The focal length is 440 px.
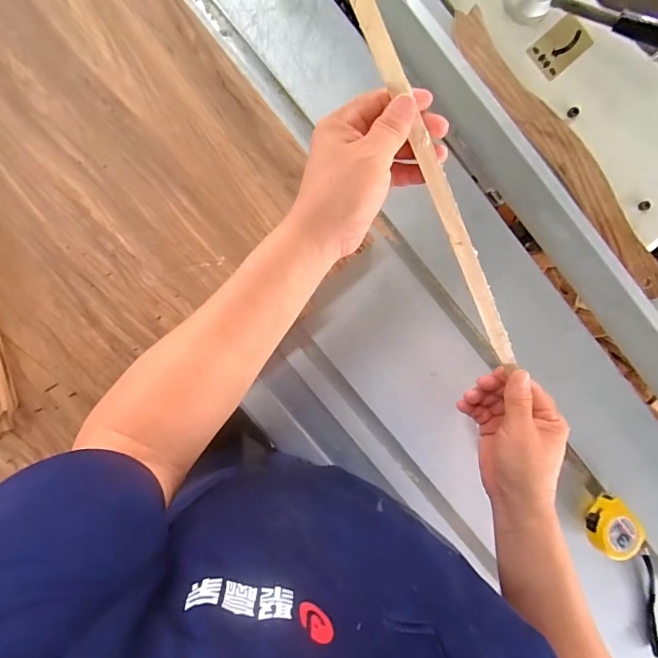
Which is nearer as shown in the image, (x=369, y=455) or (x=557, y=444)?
(x=557, y=444)

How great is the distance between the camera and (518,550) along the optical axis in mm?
409

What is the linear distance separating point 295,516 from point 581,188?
425mm

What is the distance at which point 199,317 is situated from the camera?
31.8 centimetres

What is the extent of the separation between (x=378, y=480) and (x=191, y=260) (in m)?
0.34

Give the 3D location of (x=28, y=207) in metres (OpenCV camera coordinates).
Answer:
(-0.322, -0.130, 0.453)

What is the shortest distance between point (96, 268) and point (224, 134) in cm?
19.9

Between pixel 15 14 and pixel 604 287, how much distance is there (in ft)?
2.24

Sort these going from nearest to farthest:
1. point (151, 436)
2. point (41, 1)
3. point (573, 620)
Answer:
point (151, 436) → point (573, 620) → point (41, 1)

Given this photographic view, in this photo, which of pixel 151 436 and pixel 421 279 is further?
pixel 421 279

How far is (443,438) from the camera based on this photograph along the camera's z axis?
1.779 ft

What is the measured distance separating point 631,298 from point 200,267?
44.6cm

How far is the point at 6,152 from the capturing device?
0.45 meters

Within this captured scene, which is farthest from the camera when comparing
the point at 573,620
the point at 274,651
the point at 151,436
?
the point at 573,620

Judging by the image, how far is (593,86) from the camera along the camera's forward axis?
0.46 metres

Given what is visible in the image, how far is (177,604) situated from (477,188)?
49.0 cm

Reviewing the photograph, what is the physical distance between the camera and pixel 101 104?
44.6 centimetres

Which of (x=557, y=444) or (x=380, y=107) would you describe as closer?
(x=380, y=107)

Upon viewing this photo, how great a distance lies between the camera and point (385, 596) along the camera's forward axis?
26.8 cm

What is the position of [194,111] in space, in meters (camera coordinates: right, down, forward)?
(-0.145, -0.233, 0.453)

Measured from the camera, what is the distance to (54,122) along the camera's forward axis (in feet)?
1.46

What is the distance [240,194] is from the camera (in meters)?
0.46

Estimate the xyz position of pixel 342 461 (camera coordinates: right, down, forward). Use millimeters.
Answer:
(15, 159, 540)
